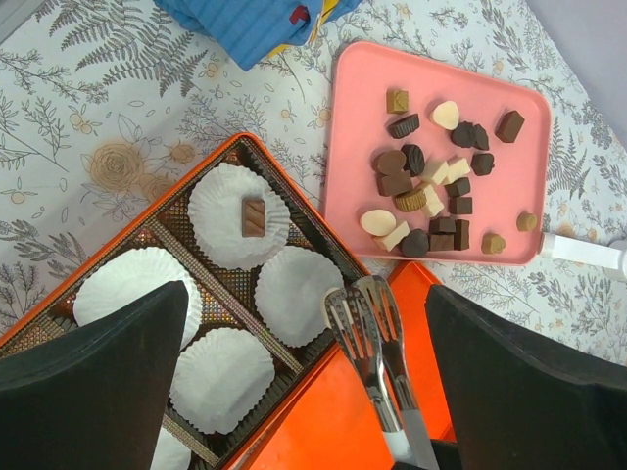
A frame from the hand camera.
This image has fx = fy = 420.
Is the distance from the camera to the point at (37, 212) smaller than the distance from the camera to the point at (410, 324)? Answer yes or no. yes
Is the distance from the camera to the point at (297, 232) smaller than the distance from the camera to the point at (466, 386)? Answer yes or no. no
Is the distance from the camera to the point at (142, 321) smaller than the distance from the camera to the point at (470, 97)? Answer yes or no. yes
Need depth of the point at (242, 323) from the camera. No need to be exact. Roughly 39 centimeters from the viewpoint.
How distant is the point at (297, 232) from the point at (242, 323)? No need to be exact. 10 centimeters
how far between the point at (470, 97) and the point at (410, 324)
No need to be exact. roughly 28 centimeters
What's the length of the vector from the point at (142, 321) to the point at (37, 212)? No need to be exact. ~29 centimeters
